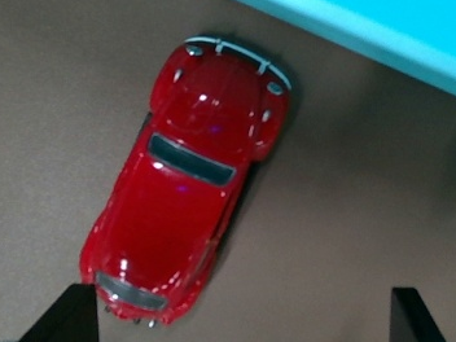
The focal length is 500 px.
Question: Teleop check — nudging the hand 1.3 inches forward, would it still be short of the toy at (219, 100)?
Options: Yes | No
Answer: No

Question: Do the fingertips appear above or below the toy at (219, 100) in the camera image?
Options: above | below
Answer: below

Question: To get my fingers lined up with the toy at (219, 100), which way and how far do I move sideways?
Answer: Left by 0.4 inches

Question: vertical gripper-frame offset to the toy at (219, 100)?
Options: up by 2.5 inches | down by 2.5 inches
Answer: up by 2.5 inches

